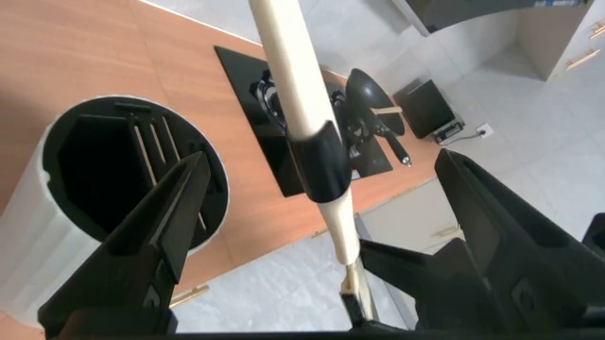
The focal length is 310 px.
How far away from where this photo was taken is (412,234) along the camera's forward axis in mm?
1965

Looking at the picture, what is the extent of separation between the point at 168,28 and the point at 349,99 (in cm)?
56.0

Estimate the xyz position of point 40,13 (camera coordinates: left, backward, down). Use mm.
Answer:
(381, -442, -236)

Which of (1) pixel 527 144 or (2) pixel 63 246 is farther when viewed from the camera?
(1) pixel 527 144

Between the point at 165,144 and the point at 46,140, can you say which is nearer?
the point at 46,140

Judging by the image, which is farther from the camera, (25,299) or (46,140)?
(25,299)

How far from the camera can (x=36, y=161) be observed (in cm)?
17.5

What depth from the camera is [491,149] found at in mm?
1972

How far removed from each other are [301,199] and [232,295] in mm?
869

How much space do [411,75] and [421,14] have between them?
0.763 meters

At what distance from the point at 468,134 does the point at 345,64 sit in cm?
120.1

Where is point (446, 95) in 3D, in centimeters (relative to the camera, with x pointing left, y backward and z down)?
(-99.7, -206.4, -53.4)

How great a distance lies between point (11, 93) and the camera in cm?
36.5

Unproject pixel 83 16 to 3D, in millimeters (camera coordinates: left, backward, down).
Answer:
(358, -498, -261)

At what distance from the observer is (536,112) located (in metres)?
1.839

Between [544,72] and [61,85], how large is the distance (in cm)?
222.9

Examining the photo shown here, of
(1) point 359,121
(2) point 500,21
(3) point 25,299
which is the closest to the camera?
(3) point 25,299

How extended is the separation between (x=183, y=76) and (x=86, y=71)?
0.188 meters

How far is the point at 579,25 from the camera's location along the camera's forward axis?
43.60 inches

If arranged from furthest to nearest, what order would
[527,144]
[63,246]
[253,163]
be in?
[527,144], [253,163], [63,246]

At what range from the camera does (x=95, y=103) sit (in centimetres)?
21.9

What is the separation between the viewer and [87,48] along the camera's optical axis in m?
0.474

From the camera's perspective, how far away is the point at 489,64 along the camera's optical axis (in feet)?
6.340
